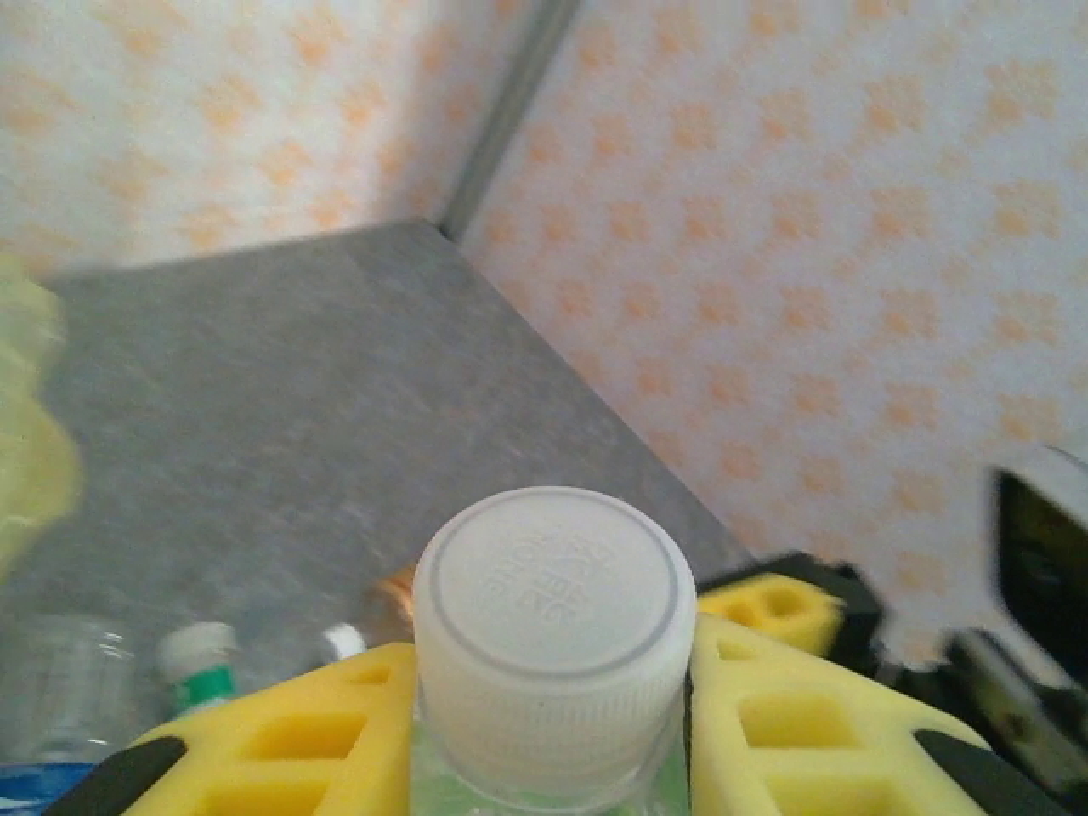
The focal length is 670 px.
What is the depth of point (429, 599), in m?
0.07
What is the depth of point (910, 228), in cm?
60.9
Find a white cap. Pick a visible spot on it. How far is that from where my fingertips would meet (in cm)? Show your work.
Where the fingertips would meet: at (544, 657), depth ≈ 9.4 cm
White cap: at (553, 594), depth ≈ 7.0 cm
Forward = object depth - fingertip depth = 7.0 - 9.4 = -2.4 cm
Right of the fingertips ≈ 0.1 cm
Down from the fingertips ≈ -1.5 cm
Straight-line distance = √(forward² + right² + down²) = √((-2.4)² + 0.1² + (-1.5)²) = 2.8 cm
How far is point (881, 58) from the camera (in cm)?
57.7
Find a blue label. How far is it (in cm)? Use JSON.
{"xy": [31, 789], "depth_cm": 30.3}
